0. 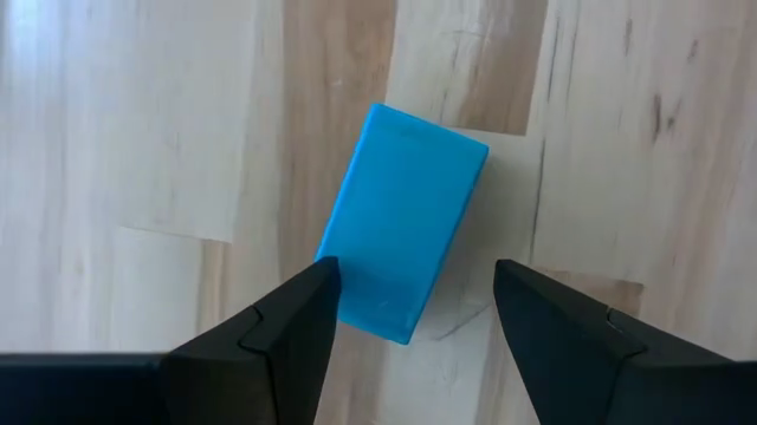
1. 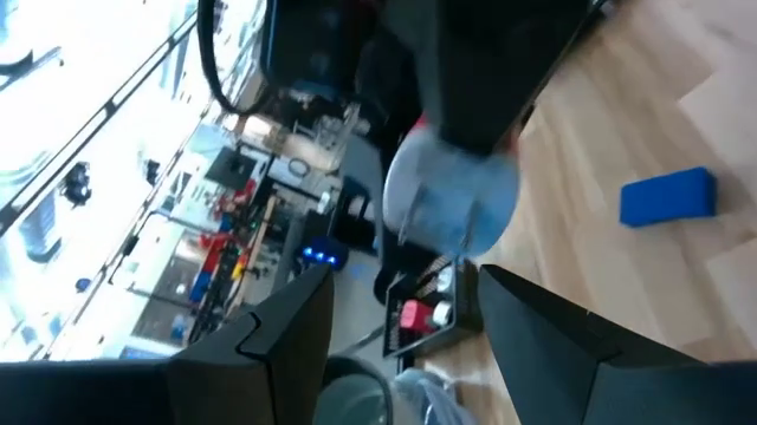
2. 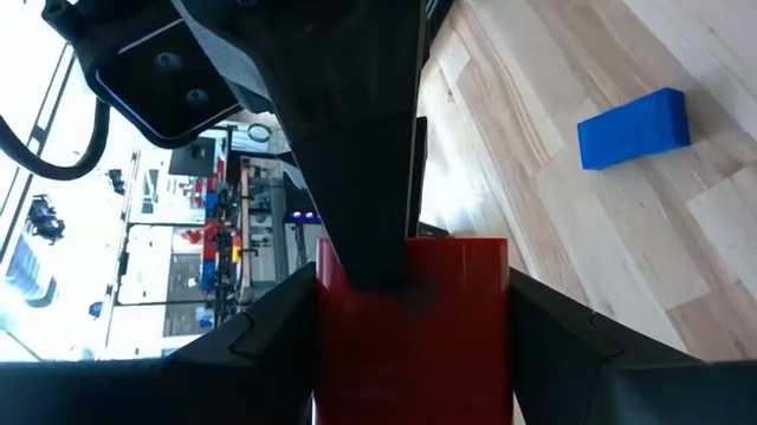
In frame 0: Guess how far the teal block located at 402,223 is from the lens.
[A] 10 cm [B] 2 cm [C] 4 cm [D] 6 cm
A
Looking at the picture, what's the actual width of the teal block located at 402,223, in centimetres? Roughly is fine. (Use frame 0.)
3 cm
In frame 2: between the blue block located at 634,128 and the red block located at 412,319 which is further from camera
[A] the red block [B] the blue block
B
